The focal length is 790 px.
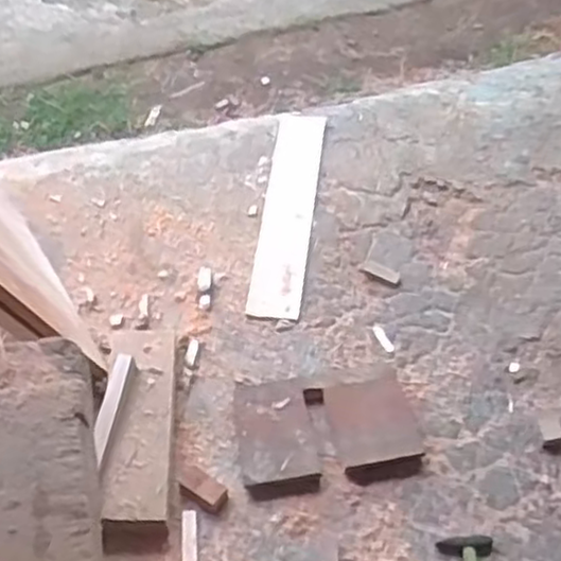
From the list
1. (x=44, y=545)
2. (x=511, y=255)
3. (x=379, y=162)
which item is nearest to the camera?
(x=44, y=545)

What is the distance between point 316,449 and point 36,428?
0.791 metres

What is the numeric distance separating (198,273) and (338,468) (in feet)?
1.637

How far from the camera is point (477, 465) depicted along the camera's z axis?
137.9 cm

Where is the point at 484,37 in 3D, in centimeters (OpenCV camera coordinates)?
(58.6, -69.9, 230.3)

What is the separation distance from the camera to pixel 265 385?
4.716ft

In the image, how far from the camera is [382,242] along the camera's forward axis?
5.606ft

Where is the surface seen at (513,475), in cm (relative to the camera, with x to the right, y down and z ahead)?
(40.5, 34.0, 136.6)

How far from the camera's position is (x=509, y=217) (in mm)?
1732

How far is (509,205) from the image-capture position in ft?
5.765

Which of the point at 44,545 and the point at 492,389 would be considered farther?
the point at 492,389

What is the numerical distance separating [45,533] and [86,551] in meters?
0.035

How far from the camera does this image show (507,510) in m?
1.324

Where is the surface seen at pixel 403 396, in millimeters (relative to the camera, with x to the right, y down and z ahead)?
(225, 212, 1440)

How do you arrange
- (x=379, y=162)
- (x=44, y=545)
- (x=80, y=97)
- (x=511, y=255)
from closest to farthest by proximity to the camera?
(x=44, y=545)
(x=511, y=255)
(x=379, y=162)
(x=80, y=97)

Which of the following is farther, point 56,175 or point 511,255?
point 56,175

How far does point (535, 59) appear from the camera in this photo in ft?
7.095

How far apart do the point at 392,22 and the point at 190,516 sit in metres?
1.699

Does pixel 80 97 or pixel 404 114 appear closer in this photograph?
pixel 404 114

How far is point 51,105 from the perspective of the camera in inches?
84.72

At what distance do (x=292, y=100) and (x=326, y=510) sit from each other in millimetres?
1255

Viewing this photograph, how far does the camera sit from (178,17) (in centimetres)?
236.3

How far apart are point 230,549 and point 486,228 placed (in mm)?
886
